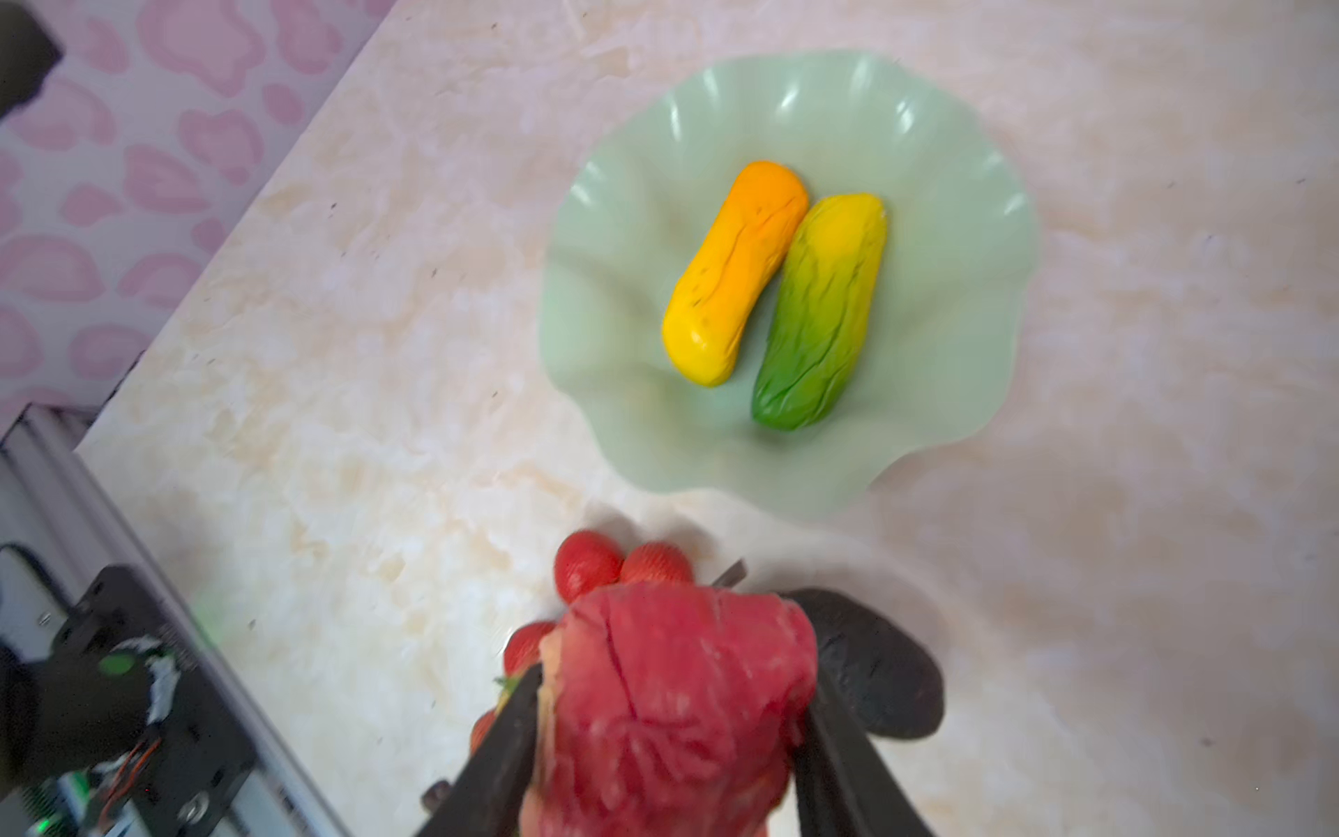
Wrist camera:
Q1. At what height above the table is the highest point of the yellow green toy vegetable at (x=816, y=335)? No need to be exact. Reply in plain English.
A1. It reaches 54 millimeters.

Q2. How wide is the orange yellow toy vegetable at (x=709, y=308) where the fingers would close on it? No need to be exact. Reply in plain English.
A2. About 38 millimeters across.

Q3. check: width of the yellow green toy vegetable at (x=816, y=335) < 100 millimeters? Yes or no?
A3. Yes

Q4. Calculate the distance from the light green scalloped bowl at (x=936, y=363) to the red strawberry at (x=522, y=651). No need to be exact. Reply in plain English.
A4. I'd say 233 millimeters.

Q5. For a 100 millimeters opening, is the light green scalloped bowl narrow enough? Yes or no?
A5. No

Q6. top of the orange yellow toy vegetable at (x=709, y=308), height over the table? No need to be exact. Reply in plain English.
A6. It reaches 47 millimeters.

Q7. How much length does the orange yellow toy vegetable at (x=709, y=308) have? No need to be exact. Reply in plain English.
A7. It measures roughly 117 millimeters.

